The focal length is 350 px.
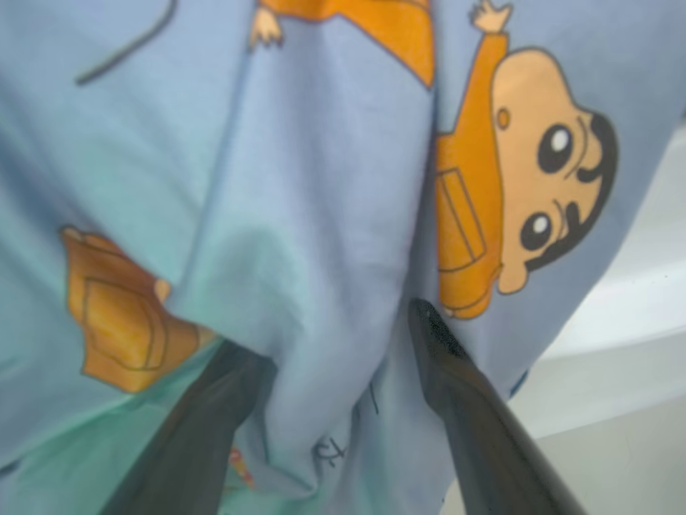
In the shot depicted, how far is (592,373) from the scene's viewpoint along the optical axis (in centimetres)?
18.3

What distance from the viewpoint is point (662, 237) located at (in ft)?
0.338

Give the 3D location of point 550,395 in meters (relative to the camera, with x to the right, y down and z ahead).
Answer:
(0.126, 0.085, 0.211)

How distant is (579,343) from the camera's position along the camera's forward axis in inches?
4.90

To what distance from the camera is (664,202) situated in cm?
9.4

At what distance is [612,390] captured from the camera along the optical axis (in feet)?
0.689

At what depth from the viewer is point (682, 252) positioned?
10.6 centimetres

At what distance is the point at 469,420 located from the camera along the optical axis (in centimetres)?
6.8

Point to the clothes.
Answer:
(321, 213)

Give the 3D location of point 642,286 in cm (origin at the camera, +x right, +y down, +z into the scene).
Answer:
(10.1, 1.0, 11.4)

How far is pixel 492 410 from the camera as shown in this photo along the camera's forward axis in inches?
2.60

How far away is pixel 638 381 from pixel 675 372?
19 mm
